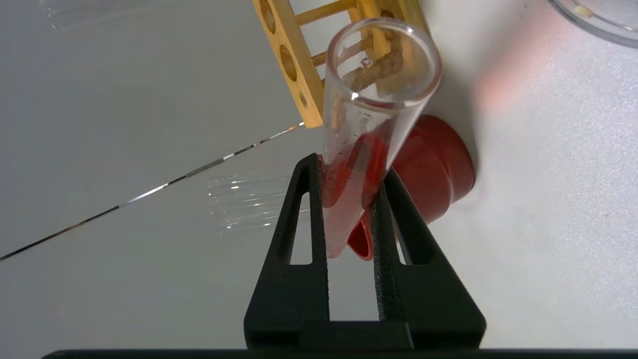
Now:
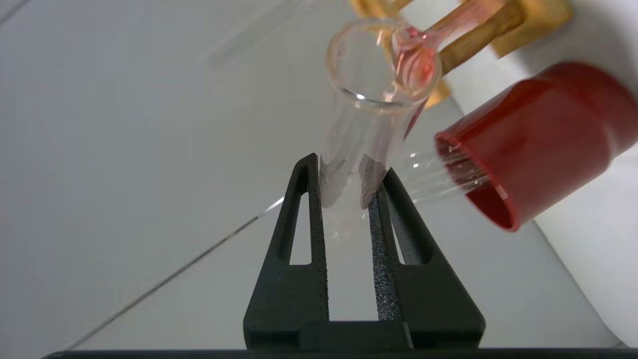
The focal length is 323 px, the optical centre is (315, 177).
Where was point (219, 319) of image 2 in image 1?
[29, 336]
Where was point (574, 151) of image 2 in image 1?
[425, 195]
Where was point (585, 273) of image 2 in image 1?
hidden
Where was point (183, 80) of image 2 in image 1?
[29, 28]
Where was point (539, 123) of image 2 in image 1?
[402, 165]
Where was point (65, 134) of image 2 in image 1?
out of view
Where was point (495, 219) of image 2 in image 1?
[355, 246]
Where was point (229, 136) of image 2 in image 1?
[86, 112]
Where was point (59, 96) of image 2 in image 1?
out of view
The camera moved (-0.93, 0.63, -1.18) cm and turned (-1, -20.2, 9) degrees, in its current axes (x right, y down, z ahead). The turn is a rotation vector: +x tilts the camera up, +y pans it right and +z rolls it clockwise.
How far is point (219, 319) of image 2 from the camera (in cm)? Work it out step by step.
Same point in image 1: (29, 336)
Lens distortion: small
Without the rotation = (29, 336) rotated by (1, 20.2, -9) degrees = (210, 327)
Parallax in x = 210 - 219 = -9 px, too small to triangulate
Depth by eye ≈ 46.3 cm
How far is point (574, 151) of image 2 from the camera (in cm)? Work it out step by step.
Same point in image 1: (425, 195)
Lens distortion: small
Without the rotation = (425, 195) rotated by (1, 20.2, -9) degrees = (578, 161)
Parallax in y = 161 - 151 = 10 px
Pixels from centre = 161 - 177 = -16 px
Depth = (focal length · move down - pixels from centre · move ahead) / parallax = (323 · 0.63 - (-16) · (-1.18)) / 10 = (203.49 - 18.88) / 10 = 184.61 / 10 = 18.5 cm
